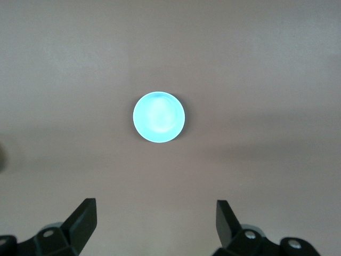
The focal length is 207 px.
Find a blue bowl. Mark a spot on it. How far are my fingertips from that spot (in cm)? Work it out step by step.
Where the fingertips would meet: at (158, 203), depth: about 16.4 cm
Blue bowl: at (158, 117), depth: about 51.9 cm
Forward = object depth - fingertip depth = 51.9 - 16.4 = 35.5 cm
Right of the fingertips: about -2.3 cm
Down from the fingertips: about -8.8 cm
Total distance = sqrt(forward^2 + right^2 + down^2) = sqrt(35.5^2 + (-2.3)^2 + (-8.8)^2) = 36.6 cm
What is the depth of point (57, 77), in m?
0.500
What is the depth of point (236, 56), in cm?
48.0
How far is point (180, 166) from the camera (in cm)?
54.9
